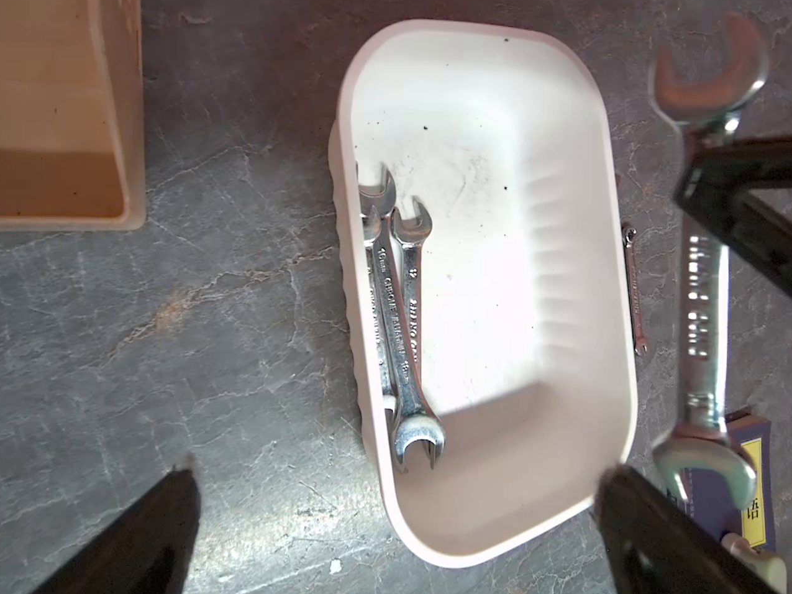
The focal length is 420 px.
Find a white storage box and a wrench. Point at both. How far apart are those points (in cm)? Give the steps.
White storage box: pixel (472, 105), depth ≈ 28.1 cm
Wrench: pixel (418, 426), depth ≈ 24.5 cm
Difference in the image plane ≈ 19.2 cm
Depth difference = 28.1 - 24.5 = 3.6 cm
Distance = √(difference in the image plane² + depth difference²) = √(19.2² + 3.6²) = 19.5 cm
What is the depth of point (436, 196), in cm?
27.2
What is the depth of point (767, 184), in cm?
11.2
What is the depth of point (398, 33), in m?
0.193
